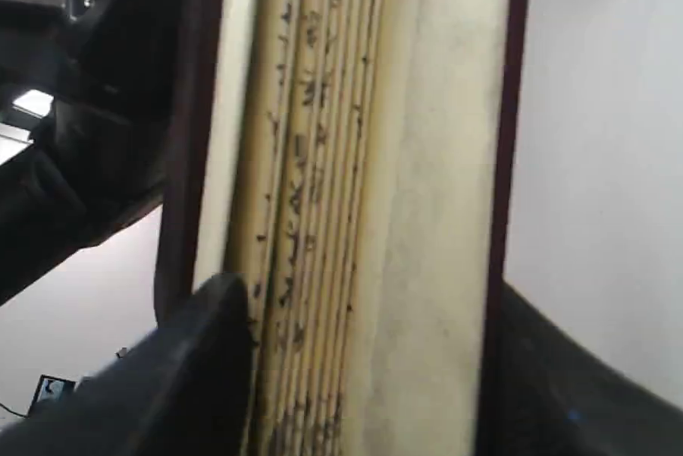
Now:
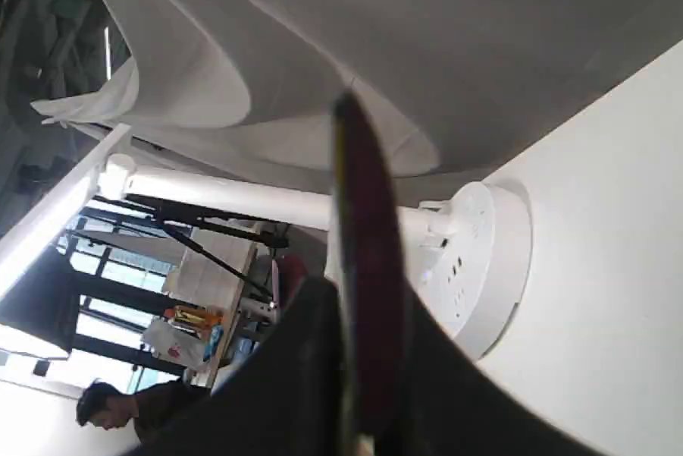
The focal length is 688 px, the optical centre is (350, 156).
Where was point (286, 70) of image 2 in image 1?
out of view
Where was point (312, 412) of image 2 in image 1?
on the gripper
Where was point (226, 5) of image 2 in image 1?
out of view
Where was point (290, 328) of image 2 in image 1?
on the gripper
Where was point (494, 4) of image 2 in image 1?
out of view
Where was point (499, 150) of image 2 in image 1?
out of view
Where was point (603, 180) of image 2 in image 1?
out of view
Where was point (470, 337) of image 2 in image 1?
out of view
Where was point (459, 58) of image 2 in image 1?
out of view
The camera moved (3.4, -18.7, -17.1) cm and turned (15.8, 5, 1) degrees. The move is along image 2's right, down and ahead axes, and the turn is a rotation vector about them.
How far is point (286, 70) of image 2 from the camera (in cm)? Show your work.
Same point in image 1: out of view, so can't triangulate
Depth ≈ 213.2 cm
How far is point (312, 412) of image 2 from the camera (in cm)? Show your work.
Same point in image 1: it moves with the camera, so can't triangulate
Depth ≈ 7.2 cm
